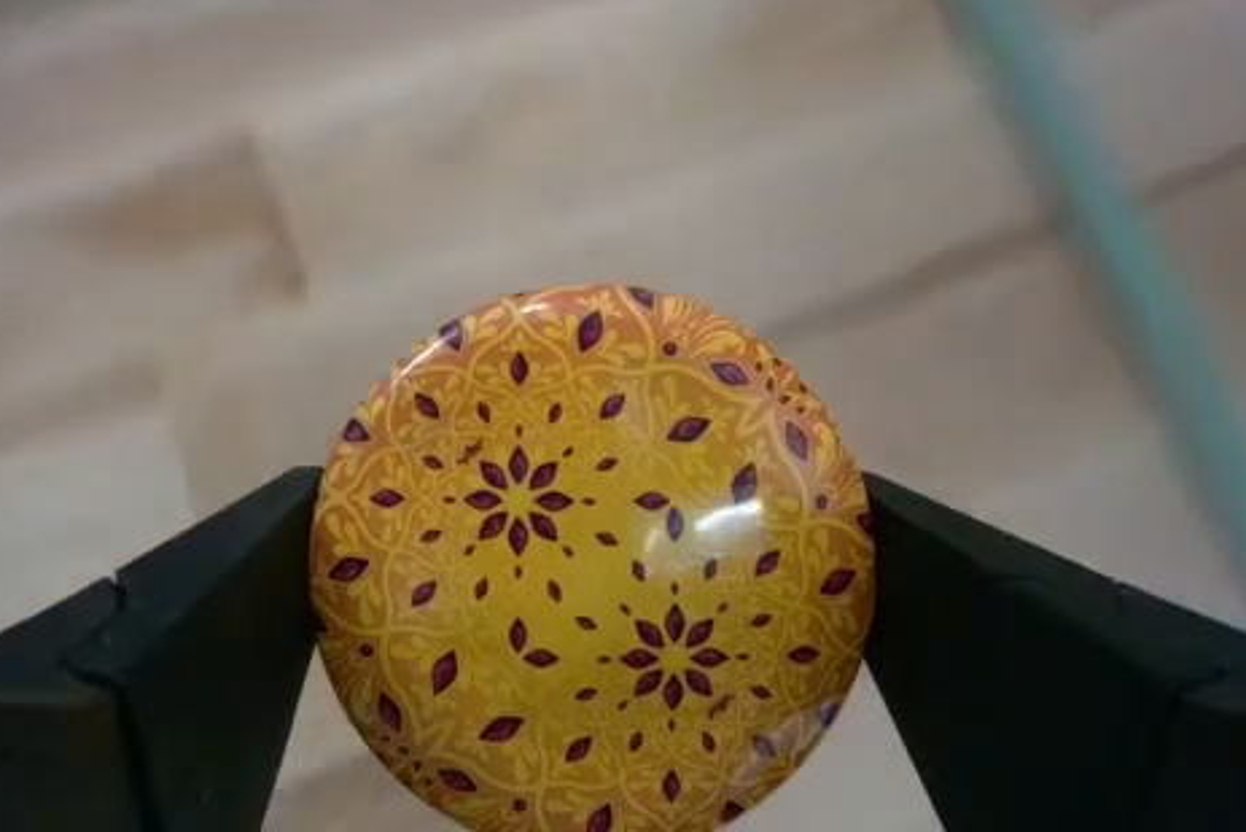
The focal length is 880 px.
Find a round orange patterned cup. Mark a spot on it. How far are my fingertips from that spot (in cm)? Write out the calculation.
Where the fingertips would meet: pixel (586, 507), depth ≈ 11.0 cm
Round orange patterned cup: pixel (596, 550), depth ≈ 9.0 cm
Forward = object depth − fingertip depth = 9.0 − 11.0 = -2.0 cm
Right of the fingertips ≈ -0.1 cm
Down from the fingertips ≈ 0.1 cm
Distance = √(forward² + right² + down²) = √((-2.0)² + (-0.1)² + 0.1²) = 2.0 cm
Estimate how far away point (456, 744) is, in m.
0.089
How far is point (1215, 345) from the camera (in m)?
0.206
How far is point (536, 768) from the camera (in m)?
0.089
